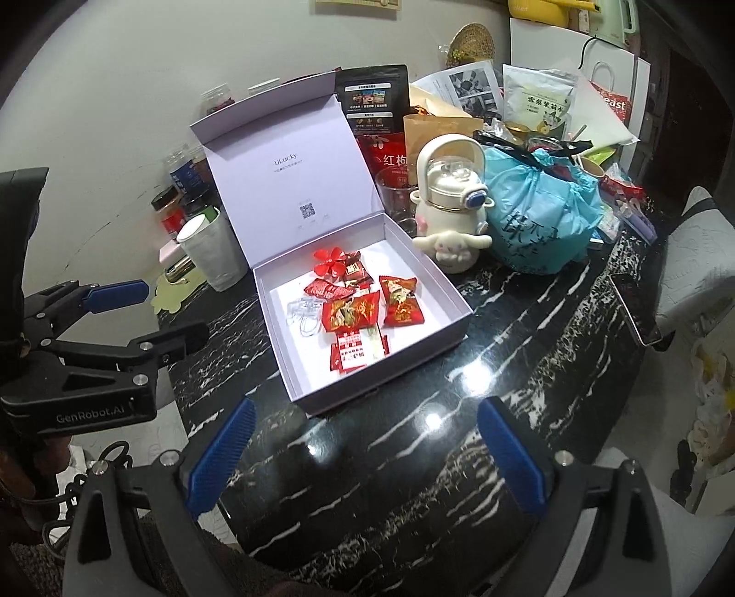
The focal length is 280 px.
The open lilac gift box near [432, 275] sits 36.3 centimeters from the camera.
The camera sees the white kettle-shaped bottle near [449, 198] at a depth of 29.9 centimeters.
The distance between the lens and the blue bag near [542, 216] is 29.2 centimeters.
The direct distance between the open lilac gift box near [432, 275] and the red bow near [330, 261] works out to 15.3 centimeters.
Measured from the camera, the red bow near [330, 261] is 41.7 centimeters away.
Measured point to point, the blue bag near [542, 216] and the white kettle-shaped bottle near [449, 198] are 12.7 centimeters apart.
The distance from the camera to the surface at [267, 114] is 33.5 centimeters.
